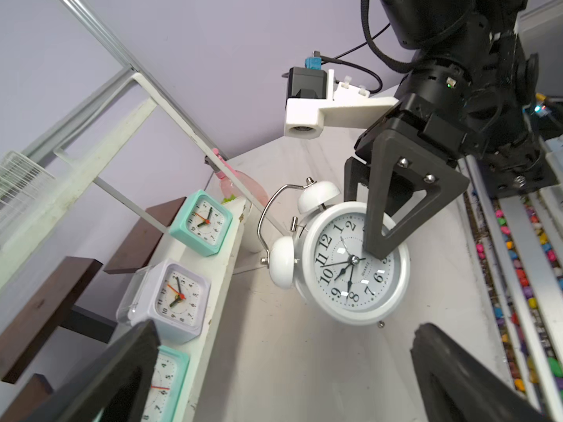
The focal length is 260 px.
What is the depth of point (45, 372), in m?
0.494
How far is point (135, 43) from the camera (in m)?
0.748
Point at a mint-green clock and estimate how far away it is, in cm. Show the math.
Location: (199, 227)
Edge pixels: (180, 209), (224, 238)
Size in the image = √((224 - 180)² + (238 - 209)²) = 53 px
Real size ≈ 6.5 cm
Distance from the camera = focal length · real size / size in the image = 260 · 6.5 / 53 = 31.9 cm
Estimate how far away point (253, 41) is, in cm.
68.5
